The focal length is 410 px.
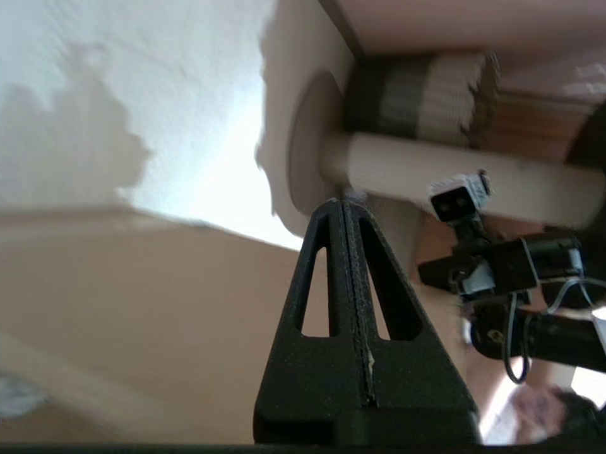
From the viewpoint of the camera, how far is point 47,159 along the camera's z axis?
1.246 ft

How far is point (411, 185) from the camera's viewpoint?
3.081 feet

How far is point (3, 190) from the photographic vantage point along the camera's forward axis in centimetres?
34.6

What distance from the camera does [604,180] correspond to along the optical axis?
81.2 cm
